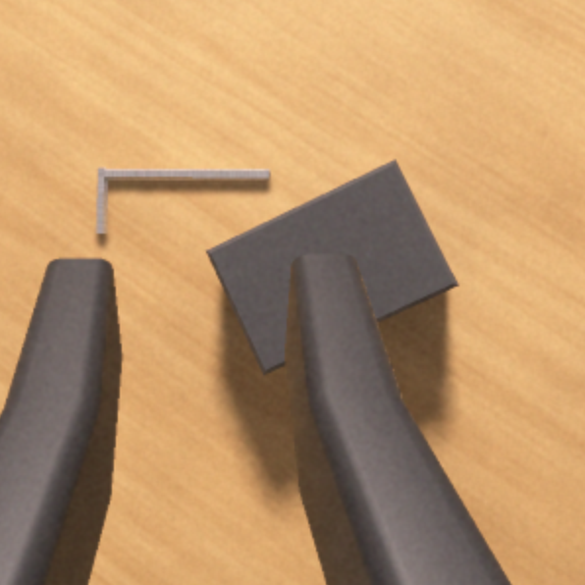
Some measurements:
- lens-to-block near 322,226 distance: 20.5 cm
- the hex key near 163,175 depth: 23.0 cm
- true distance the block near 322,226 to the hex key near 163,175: 5.1 cm
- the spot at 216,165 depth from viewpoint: 23.2 cm
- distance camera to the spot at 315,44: 22.8 cm
